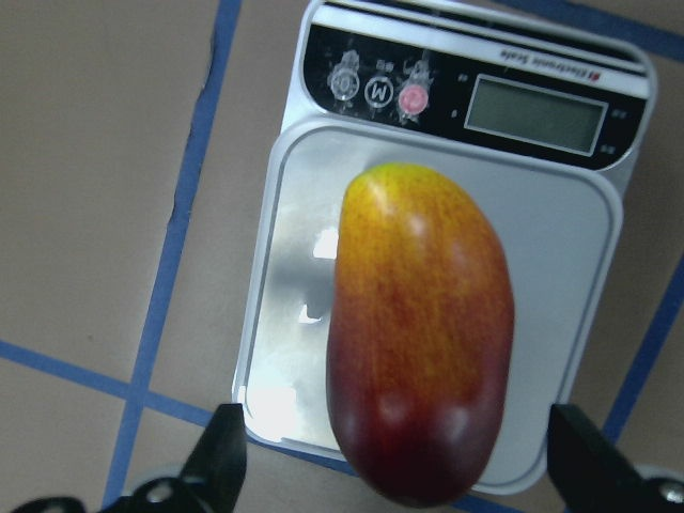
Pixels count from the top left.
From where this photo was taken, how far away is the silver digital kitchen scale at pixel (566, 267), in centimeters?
about 20.8 centimeters
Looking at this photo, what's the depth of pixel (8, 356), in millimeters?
about 253 millimeters
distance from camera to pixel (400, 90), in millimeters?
about 197 millimeters
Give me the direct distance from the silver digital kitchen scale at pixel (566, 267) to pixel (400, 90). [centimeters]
about 10.0 centimeters
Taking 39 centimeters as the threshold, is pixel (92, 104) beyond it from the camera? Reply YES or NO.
NO
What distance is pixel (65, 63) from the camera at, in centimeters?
about 21.4 centimeters
